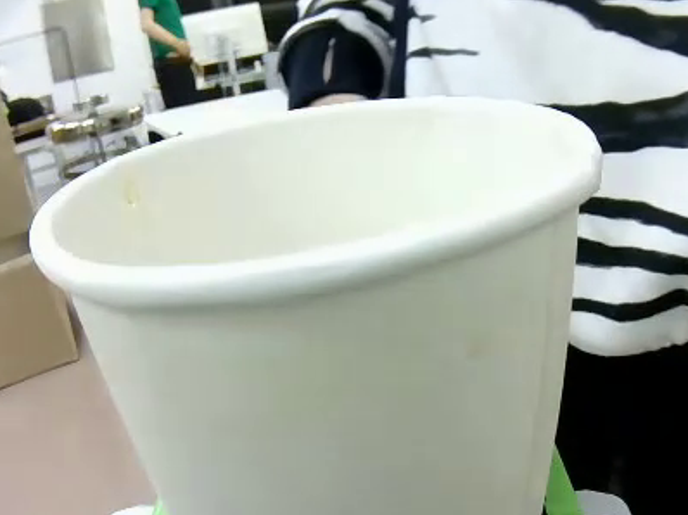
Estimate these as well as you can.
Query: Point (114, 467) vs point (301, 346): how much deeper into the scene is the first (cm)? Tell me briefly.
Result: Depth-wise, point (114, 467) exceeds point (301, 346) by 26.2 cm.
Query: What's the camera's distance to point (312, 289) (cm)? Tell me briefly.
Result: The z-distance from the camera to point (312, 289) is 6.3 cm.
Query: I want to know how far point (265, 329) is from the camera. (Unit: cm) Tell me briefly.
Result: The image puts point (265, 329) at a depth of 6.6 cm.
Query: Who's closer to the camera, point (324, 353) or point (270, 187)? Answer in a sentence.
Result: For point (324, 353) versus point (270, 187), closer to the camera is point (324, 353).
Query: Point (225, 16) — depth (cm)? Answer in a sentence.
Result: From the viewpoint of this photo, point (225, 16) is 470.8 cm away.
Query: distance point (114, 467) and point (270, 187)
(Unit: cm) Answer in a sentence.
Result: The real-world distance between point (114, 467) and point (270, 187) is approximately 25.9 cm.
